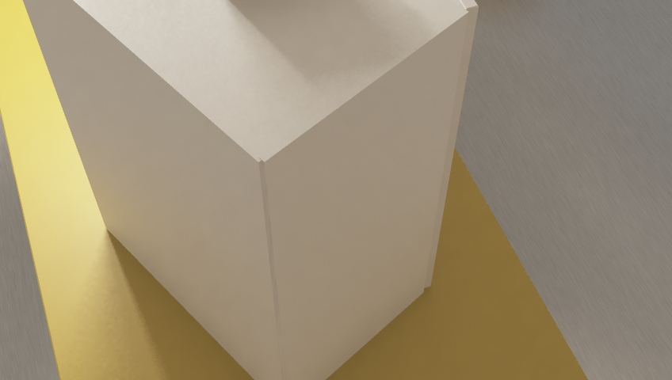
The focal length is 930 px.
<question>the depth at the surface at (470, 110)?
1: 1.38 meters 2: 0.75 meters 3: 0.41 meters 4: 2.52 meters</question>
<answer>4</answer>
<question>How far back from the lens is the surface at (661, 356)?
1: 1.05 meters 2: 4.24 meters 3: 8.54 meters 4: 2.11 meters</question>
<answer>4</answer>
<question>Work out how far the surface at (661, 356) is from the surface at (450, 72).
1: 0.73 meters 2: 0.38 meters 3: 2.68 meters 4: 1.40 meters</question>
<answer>4</answer>
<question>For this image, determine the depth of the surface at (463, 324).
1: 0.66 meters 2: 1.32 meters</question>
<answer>2</answer>
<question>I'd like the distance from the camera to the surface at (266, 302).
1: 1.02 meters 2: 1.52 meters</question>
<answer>1</answer>
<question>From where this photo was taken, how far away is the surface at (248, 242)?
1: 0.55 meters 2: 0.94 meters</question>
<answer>2</answer>
